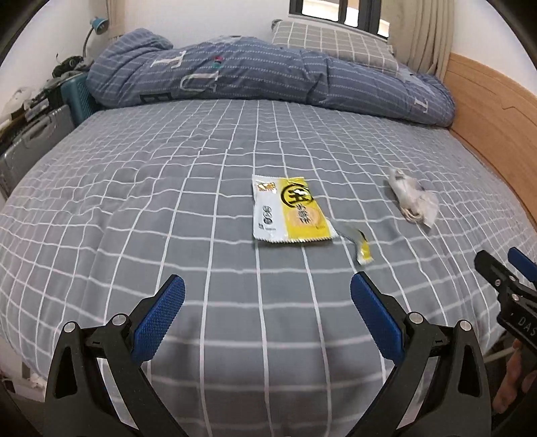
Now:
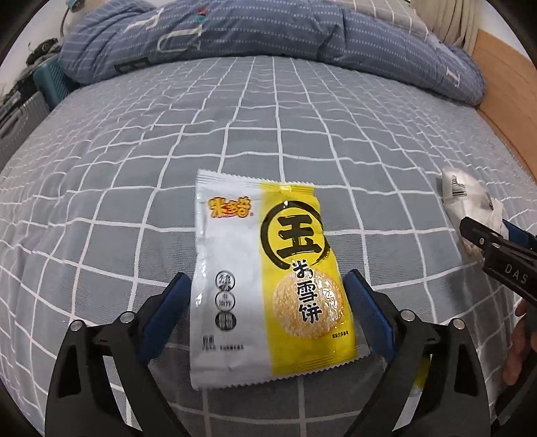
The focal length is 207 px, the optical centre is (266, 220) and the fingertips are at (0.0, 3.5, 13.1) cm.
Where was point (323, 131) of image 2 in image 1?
[307, 155]
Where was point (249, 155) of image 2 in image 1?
[268, 166]
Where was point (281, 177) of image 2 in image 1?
[286, 176]
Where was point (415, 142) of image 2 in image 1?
[369, 159]
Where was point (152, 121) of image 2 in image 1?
[201, 145]
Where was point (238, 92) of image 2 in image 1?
[253, 131]
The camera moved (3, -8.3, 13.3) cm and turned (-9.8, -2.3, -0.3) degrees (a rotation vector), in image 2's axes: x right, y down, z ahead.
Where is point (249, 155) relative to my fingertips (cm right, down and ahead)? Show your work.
In image 1: (268, 166)
Lens distortion: small
With the camera's turn undone = (268, 166) rotated by (9.8, 2.3, 0.3) degrees = (277, 126)
Disparity in y = 126 - 155 = -29 px
Pixels from centre = 126 - 220 = -94 px
Depth = (focal length * move down - pixels from centre * move ahead) / disparity = (207 * (-8.3) - (-94) * 13.3) / (-29) = (-1718.1 - (-1250.2)) / (-29) = -467.9 / (-29) = 16.1 cm
Right of the camera ≈ -1.4 cm
Down from the camera ≈ -5.3 cm
From the fingertips = (right, down, depth) - fingertips = (-1.4, -5.3, 16.1) - (0.0, 3.5, 13.1) = (-1.4, -8.8, 3.0) cm
If I closed now, would that point be between the fingertips? no
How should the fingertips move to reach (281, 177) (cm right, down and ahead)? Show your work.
In image 1: (286, 176)
Lens distortion: small
With the camera's turn undone = (286, 176) rotated by (9.8, 2.3, 0.3) degrees = (296, 137)
Disparity in y = 137 - 177 = -40 px
Pixels from centre = 137 - 220 = -83 px
Depth = (focal length * move down - pixels from centre * move ahead) / disparity = (207 * (-8.3) - (-83) * 13.3) / (-40) = (-1718.1 - (-1103.9)) / (-40) = -614.2 / (-40) = 15.4 cm
Right of the camera = (x - centre x) * depth / focal length = (281 - 266) * 15.4 / 207 = 1.1 cm
Down from the camera = (y - centre y) * depth / focal length = (177 - 220) * 15.4 / 207 = -3.2 cm
From the fingertips = (right, down, depth) - fingertips = (1.1, -3.2, 15.4) - (0.0, 3.5, 13.1) = (1.1, -6.7, 2.3) cm
If I closed now, would that point be between the fingertips? no
